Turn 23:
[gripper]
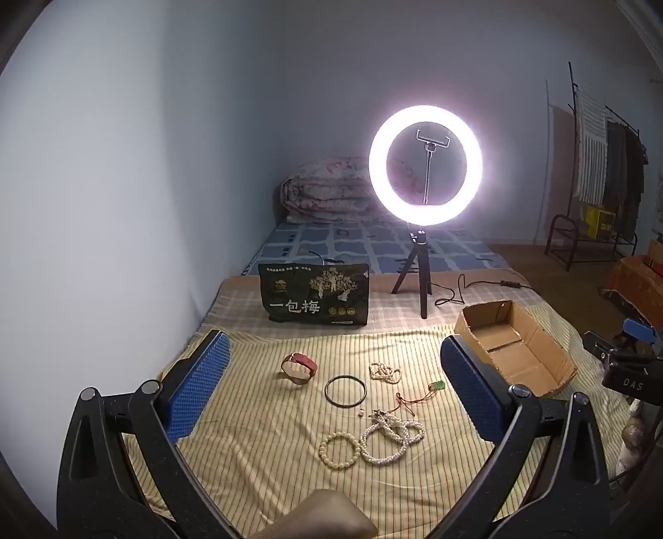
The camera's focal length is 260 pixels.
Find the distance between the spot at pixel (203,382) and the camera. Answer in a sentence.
The z-distance from the camera to the spot at pixel (203,382) is 8 centimeters.
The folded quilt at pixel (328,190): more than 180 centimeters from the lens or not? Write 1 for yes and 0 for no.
0
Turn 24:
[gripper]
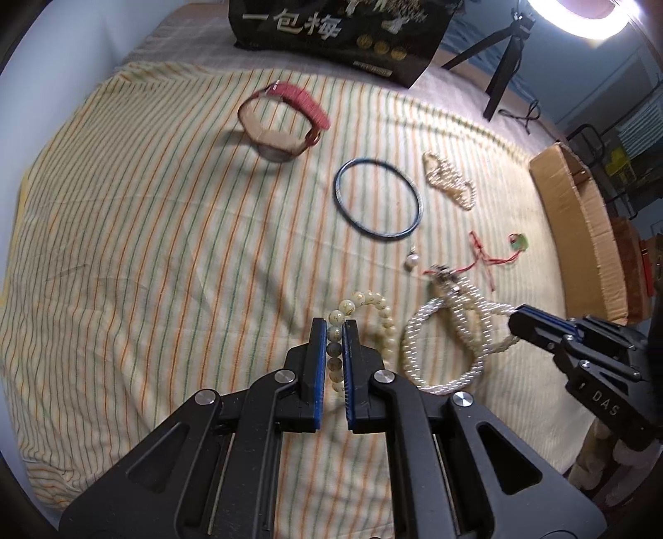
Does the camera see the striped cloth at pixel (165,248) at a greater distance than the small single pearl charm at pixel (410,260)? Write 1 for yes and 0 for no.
0
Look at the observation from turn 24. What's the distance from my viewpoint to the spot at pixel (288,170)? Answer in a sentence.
Seen from the camera, the spot at pixel (288,170) lies at a depth of 17 centimeters.
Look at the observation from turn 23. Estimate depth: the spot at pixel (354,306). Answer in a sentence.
The spot at pixel (354,306) lies at roughly 54 centimeters from the camera.
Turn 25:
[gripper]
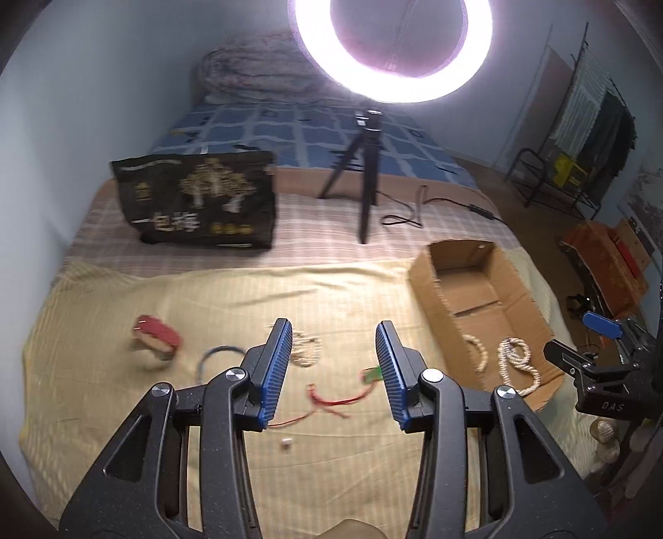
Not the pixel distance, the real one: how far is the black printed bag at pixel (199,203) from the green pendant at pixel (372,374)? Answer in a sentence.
The distance from the black printed bag at pixel (199,203) to the green pendant at pixel (372,374) is 30 centimeters.
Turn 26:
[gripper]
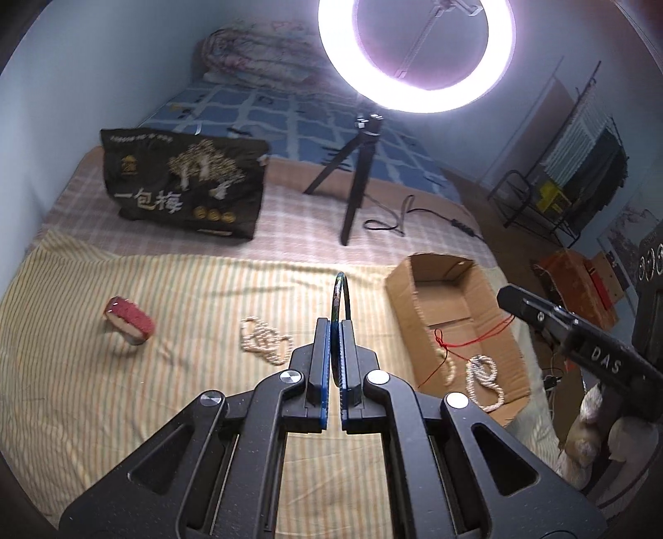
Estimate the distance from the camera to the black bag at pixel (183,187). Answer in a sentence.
The distance between the lens and the black bag at pixel (183,187) is 27 centimeters.
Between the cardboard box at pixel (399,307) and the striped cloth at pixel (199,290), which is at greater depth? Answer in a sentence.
Depth comparison of the cardboard box at pixel (399,307) and the striped cloth at pixel (199,290): the farther is the cardboard box.
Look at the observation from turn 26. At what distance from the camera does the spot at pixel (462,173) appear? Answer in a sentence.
The distance between the camera and the spot at pixel (462,173) comes out to 189 centimeters.
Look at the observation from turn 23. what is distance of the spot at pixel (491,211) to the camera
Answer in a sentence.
The picture puts the spot at pixel (491,211) at a depth of 177 centimeters.
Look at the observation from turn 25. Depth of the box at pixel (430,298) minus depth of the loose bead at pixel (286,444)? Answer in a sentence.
The distance from the camera to the box at pixel (430,298) exceeds that to the loose bead at pixel (286,444) by 10 centimeters.
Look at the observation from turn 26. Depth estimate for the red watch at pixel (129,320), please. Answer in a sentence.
The camera sees the red watch at pixel (129,320) at a depth of 18 centimeters.
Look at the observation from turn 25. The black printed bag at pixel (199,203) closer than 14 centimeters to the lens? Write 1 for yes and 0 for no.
0
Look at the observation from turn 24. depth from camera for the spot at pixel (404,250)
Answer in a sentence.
From where the picture was taken, the spot at pixel (404,250) is about 18 centimeters away.
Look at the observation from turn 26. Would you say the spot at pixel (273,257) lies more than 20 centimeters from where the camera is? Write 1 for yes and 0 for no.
1
